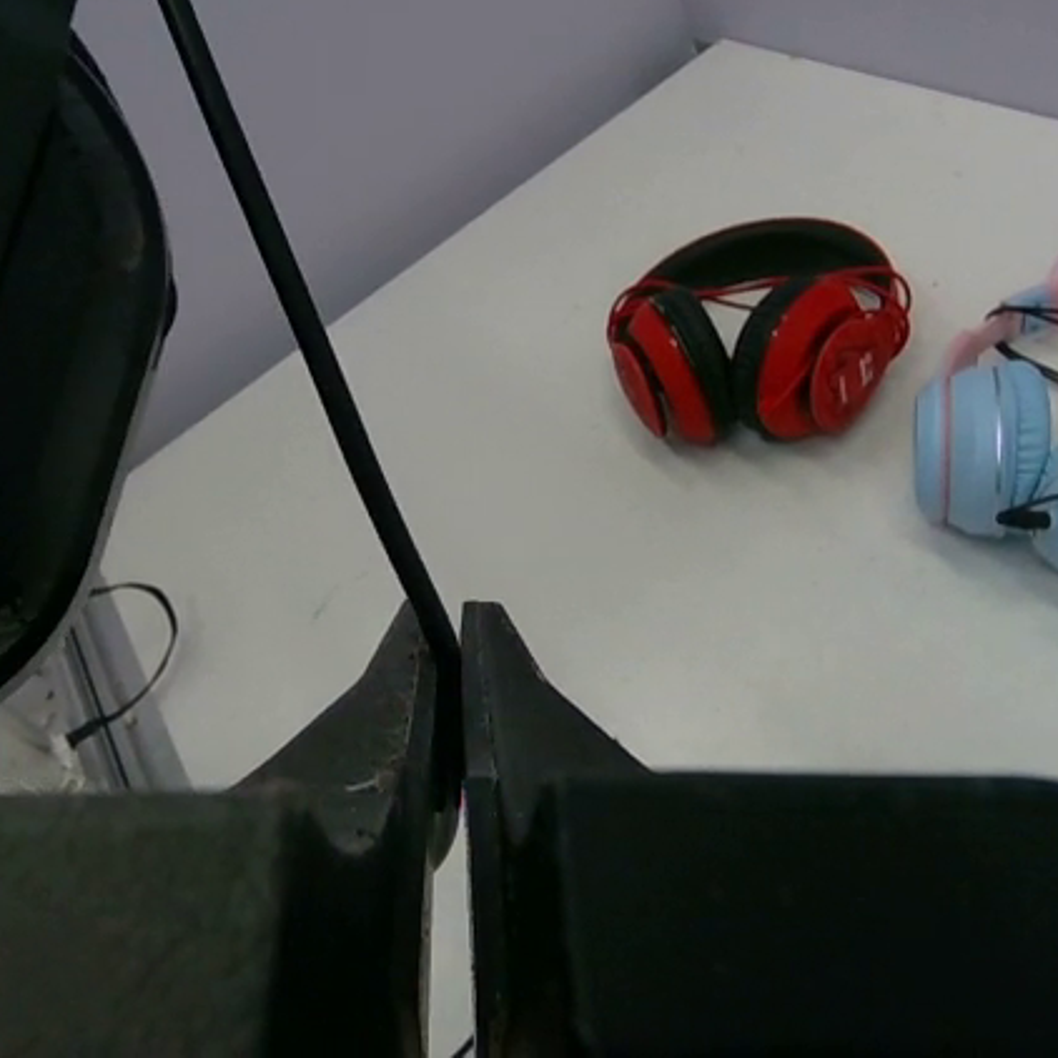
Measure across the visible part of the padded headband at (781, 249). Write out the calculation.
True size ≈ 13.1 cm
Edge pixels: (656, 265), (870, 238)
Size in pixels = √((870 - 656)² + (265 - 238)²) = 216 px
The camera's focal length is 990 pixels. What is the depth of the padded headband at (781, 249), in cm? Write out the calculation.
Depth = focal length × true size / size in pixels = 990 × 13.1 / 216 = 60.0 cm
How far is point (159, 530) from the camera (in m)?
0.731
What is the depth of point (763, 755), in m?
0.449
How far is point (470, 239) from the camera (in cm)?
82.7
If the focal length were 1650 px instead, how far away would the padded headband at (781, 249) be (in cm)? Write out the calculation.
Depth = focal length × true size / size in pixels = 1650 × 13.1 / 216 = 100.1 cm
